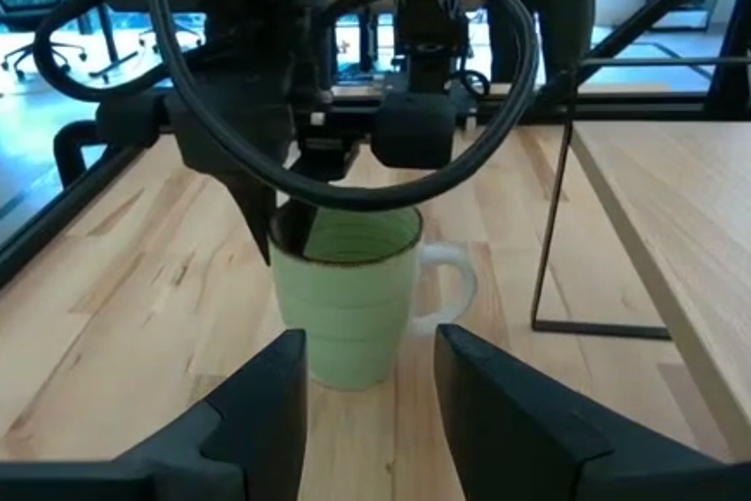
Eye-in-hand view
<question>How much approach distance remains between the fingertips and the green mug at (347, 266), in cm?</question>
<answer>16.7 cm</answer>
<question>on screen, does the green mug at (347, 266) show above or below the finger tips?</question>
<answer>above</answer>
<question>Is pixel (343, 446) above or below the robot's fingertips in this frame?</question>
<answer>below</answer>
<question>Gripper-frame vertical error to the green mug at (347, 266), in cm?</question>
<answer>down: 4.7 cm</answer>
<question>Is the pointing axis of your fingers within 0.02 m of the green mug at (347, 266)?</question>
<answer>no</answer>
